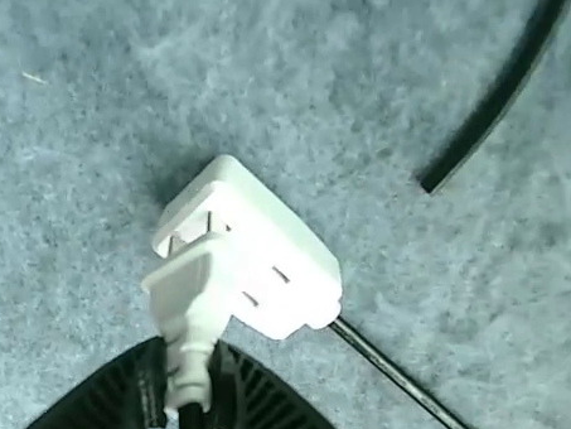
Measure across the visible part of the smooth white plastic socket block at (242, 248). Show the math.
Physical span ≈ 5.6 cm
Edges: (181, 192), (326, 325)
Span in the image = √((326 − 181)² + (325 − 192)²) = 197 px
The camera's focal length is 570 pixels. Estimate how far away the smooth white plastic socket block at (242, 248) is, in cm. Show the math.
Distance = focal length × physical span ÷ span in the image = 570 × 5.6 ÷ 197 = 16.2 cm
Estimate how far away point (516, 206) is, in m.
0.15
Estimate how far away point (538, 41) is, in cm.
13.5
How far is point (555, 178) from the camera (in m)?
0.15
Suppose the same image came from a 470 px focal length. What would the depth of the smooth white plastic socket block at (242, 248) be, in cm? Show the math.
Distance = focal length × physical span ÷ span in the image = 470 × 5.6 ÷ 197 = 13.4 cm
